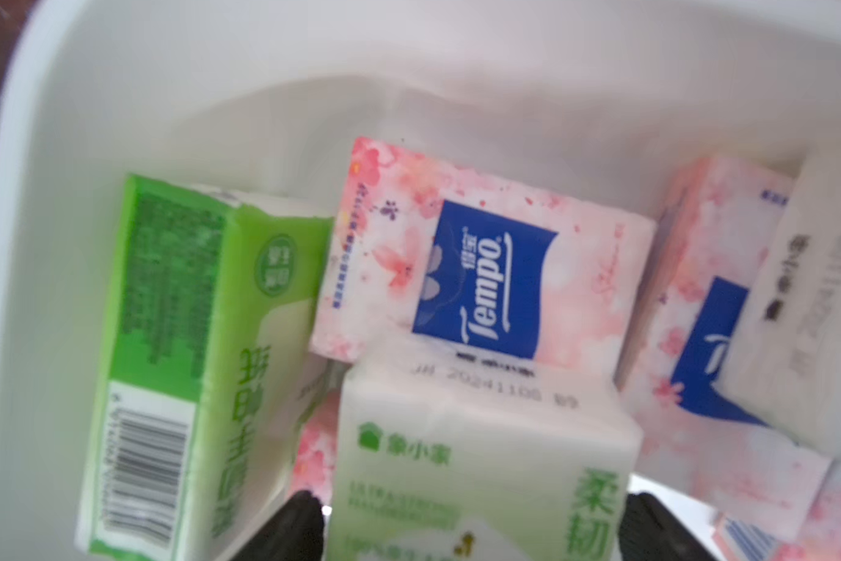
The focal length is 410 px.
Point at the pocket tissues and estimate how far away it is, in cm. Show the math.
Pixel: (488, 277)
Endpoints: (331, 242), (627, 325)
Apparent span = √((627 - 331)² + (325 - 242)²) = 307 px
True span ≈ 7.2 cm
Depth = focal length × true span / apparent span = 410 × 7.2 / 307 = 9.6 cm
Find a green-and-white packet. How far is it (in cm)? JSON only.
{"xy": [469, 461], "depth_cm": 7.1}
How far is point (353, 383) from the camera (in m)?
0.07
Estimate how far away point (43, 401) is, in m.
0.08
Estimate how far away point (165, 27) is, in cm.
7.1
